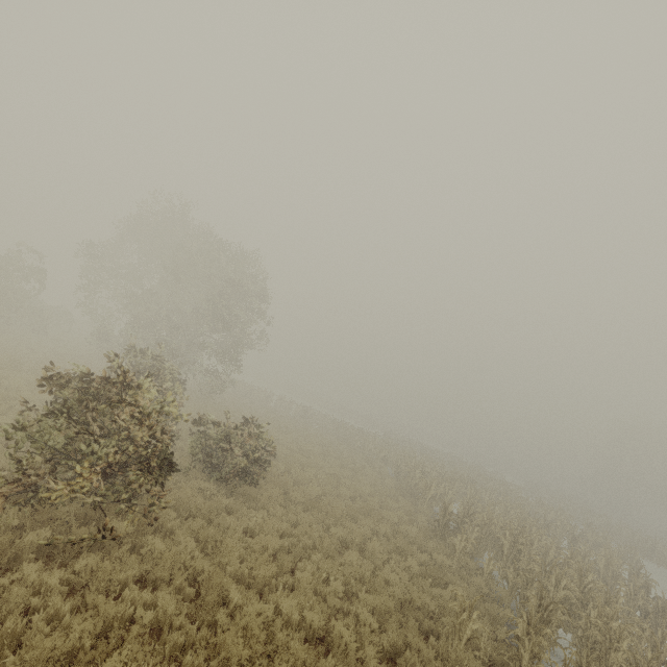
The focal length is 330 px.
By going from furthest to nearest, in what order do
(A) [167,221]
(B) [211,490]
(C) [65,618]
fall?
(A) [167,221] → (B) [211,490] → (C) [65,618]

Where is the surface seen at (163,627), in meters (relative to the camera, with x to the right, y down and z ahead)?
(-2.85, 4.93, 5.58)

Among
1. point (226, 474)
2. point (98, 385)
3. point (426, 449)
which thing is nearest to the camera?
point (98, 385)

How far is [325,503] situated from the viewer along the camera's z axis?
483 inches

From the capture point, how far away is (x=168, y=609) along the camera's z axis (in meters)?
5.61

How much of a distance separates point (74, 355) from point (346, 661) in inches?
1008

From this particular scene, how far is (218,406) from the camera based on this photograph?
76.8ft

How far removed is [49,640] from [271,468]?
8824 mm

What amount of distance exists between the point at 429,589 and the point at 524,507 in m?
18.4

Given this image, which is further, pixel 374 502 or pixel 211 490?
pixel 374 502

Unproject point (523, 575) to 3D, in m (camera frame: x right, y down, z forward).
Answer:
(6.14, 7.82, 10.77)

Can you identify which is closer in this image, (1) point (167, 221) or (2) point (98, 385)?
(2) point (98, 385)

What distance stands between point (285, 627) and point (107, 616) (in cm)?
315

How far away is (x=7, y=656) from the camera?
4.20 meters

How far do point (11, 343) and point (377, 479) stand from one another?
77.2 feet

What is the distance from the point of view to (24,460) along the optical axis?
5.76 m

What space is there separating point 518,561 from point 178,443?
45.9 feet

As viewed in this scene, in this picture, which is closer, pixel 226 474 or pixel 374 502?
pixel 226 474

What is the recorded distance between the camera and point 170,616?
221 inches

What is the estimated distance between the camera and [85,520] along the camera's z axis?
7.07 meters

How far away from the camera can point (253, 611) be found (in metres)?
5.58

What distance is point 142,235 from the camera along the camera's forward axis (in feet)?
93.0
